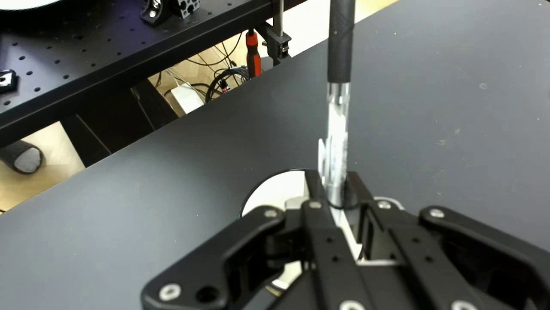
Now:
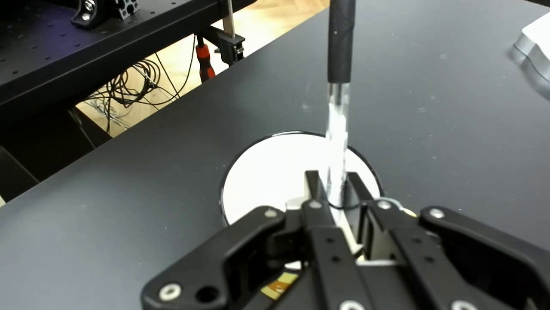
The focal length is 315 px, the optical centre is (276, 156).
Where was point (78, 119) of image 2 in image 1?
[137, 94]
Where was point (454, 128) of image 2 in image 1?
[468, 167]
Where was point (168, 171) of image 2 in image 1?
[204, 165]
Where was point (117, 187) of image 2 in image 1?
[163, 172]
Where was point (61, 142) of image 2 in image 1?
[121, 113]
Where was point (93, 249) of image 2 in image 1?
[141, 222]
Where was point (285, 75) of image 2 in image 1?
[322, 84]
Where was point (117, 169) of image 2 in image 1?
[165, 156]
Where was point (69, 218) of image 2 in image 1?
[126, 192]
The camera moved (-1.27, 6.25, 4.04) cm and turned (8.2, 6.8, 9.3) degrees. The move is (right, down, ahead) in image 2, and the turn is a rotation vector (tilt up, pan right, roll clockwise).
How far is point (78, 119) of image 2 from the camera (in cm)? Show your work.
Same point in image 1: (137, 94)
Lens distortion: small
Without the rotation = (137, 94) rotated by (-8.2, -6.8, -9.3) degrees = (87, 165)
Disparity in y = 165 - 119 = 46 px
Pixels from centre = 165 - 156 = 9 px
Depth = (focal length * move down - pixels from centre * move ahead) / disparity = (315 * 6.25 - 9 * 4.04) / 46 = (1968.75 - 36.36) / 46 = 1932.39 / 46 = 42.0 cm
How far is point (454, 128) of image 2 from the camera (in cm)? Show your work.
Same point in image 1: (468, 167)
Lens distortion: small
Without the rotation = (468, 167) rotated by (-8.2, -6.8, -9.3) degrees = (424, 184)
Disparity in y = 184 - 128 = 56 px
Pixels from centre = 184 - 156 = 28 px
Depth = (focal length * move down - pixels from centre * move ahead) / disparity = (315 * 6.25 - 28 * 4.04) / 56 = (1968.75 - 113.12) / 56 = 1855.63 / 56 = 33.1 cm
